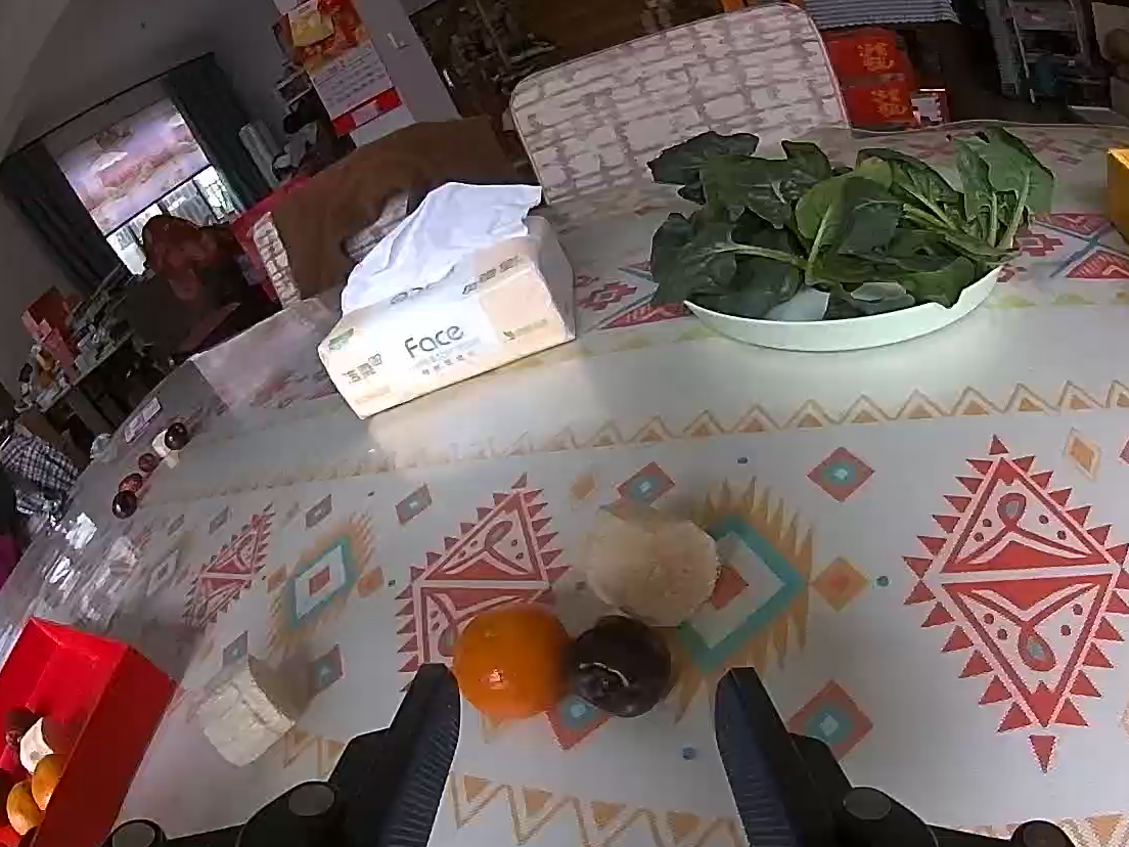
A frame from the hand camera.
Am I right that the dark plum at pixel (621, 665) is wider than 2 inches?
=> no
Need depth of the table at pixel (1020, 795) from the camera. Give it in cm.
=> It's 11.0 centimetres away.
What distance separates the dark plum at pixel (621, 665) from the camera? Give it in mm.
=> 157 millimetres or so.
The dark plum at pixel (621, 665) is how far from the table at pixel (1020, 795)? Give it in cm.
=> Looks like 10.7 centimetres.
